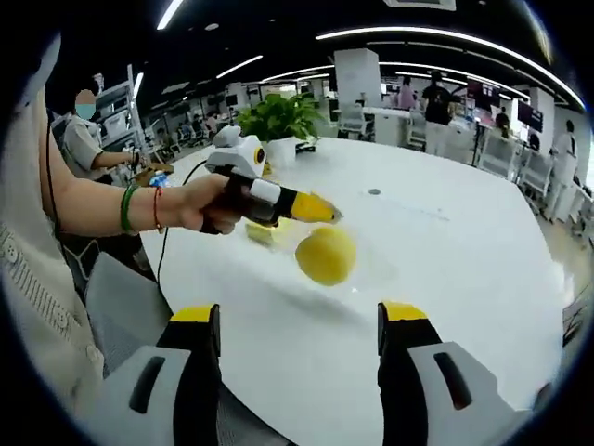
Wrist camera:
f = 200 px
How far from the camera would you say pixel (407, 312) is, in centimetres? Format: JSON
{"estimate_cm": 7.9}

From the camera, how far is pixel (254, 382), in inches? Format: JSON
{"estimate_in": 7.9}

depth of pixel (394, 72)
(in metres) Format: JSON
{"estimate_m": 4.241}

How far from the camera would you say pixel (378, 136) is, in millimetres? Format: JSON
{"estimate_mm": 2846}

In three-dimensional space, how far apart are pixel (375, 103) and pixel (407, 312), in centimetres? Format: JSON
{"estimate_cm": 598.0}

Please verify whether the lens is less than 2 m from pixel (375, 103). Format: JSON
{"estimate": false}

